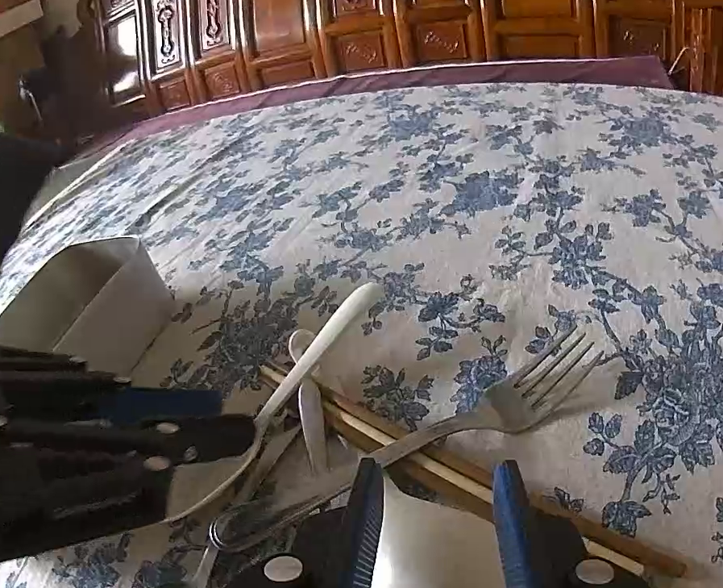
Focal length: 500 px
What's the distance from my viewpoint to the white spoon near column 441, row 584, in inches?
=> About 5.2 in.
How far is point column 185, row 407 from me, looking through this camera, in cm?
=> Roughly 20.4 cm.
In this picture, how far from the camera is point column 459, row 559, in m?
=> Estimated at 0.134 m.
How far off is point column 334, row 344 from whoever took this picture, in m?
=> The depth is 0.260 m.
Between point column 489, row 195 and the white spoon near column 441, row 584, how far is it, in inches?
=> I'd say 10.7 in.
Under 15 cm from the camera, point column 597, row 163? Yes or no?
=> No.
